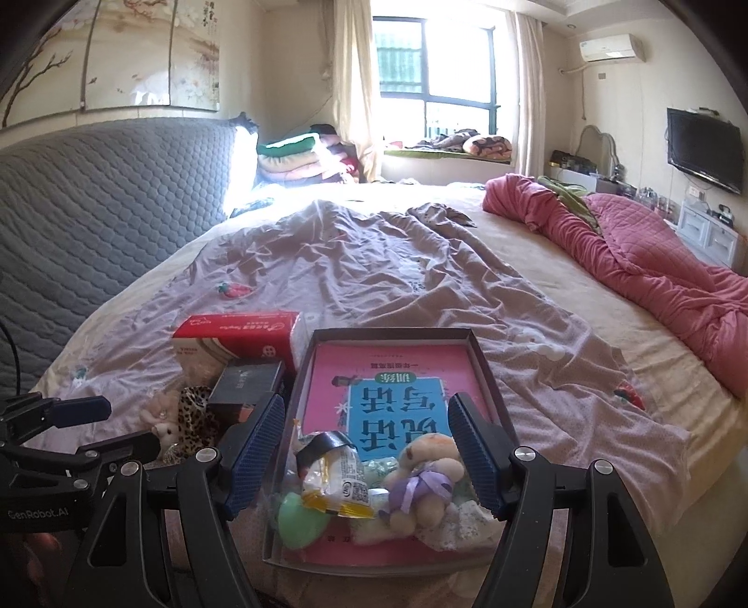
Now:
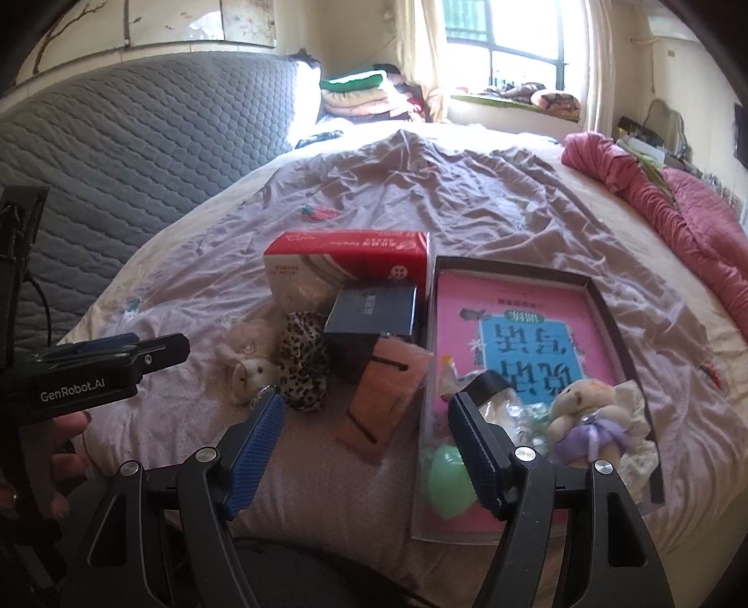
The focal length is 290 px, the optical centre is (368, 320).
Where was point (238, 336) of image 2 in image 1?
[156, 404]
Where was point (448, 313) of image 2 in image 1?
[321, 381]
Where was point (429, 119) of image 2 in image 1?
[362, 178]
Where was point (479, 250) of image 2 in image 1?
[363, 318]
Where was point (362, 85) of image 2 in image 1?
[295, 149]
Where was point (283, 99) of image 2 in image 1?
[220, 167]
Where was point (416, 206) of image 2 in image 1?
[319, 278]
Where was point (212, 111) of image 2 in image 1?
[151, 184]
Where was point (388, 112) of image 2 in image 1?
[320, 175]
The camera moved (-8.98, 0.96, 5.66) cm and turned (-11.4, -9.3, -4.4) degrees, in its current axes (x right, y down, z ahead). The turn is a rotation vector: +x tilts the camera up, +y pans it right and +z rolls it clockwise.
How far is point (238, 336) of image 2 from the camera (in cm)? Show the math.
In image 1: (156, 404)
Lens distortion: too large to triangulate
Depth by eye ≈ 28.2 cm
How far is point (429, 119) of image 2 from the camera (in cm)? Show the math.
In image 1: (362, 178)
Lens distortion: too large to triangulate
Depth by eye ≈ 202.6 cm
